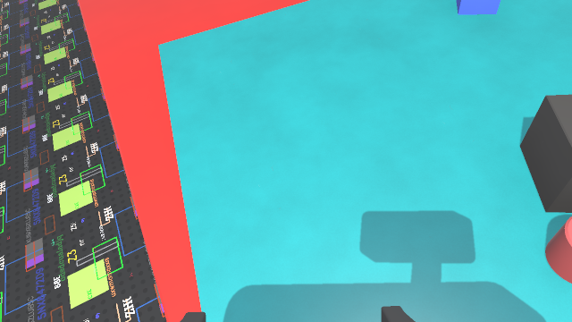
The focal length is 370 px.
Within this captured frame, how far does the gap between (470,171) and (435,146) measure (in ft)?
0.100

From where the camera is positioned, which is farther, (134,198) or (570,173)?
(134,198)

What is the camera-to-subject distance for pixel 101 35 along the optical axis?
460 millimetres

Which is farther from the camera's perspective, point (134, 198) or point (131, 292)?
point (131, 292)

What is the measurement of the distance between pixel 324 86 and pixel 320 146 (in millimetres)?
72

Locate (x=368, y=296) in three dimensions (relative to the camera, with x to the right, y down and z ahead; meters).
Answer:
(0.048, 0.078, 0.215)

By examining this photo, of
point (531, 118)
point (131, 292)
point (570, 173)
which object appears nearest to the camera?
point (570, 173)

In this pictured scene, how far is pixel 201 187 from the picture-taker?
0.927 ft

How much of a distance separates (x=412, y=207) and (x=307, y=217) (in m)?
0.069

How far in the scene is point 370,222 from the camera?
24.5 cm

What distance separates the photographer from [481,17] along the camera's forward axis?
371 millimetres

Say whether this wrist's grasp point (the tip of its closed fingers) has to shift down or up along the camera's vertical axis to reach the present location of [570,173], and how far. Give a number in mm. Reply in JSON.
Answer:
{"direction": "up", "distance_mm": 55}

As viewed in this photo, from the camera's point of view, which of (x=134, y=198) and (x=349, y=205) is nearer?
(x=349, y=205)

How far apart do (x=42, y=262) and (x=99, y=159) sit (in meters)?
0.417

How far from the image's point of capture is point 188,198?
27.8 cm

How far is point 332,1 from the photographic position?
0.430 metres

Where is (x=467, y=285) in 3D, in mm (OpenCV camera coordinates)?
(103, 70, 211)

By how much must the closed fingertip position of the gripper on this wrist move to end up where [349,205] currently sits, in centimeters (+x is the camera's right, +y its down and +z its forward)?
(4.0, -3.2, 10.7)

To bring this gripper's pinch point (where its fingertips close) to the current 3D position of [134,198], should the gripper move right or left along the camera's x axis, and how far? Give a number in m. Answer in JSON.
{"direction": "left", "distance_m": 0.120}

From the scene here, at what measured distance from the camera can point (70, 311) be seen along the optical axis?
3.459 feet

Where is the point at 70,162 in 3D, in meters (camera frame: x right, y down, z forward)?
(-0.833, 0.005, 1.442)

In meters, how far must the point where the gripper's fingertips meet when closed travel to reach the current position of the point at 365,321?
0.076

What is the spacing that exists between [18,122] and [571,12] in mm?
1949

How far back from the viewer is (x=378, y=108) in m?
0.310

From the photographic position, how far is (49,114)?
65.09 inches

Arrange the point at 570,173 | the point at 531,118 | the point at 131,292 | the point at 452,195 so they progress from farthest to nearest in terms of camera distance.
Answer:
the point at 131,292, the point at 531,118, the point at 452,195, the point at 570,173

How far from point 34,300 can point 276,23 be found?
113.8 centimetres
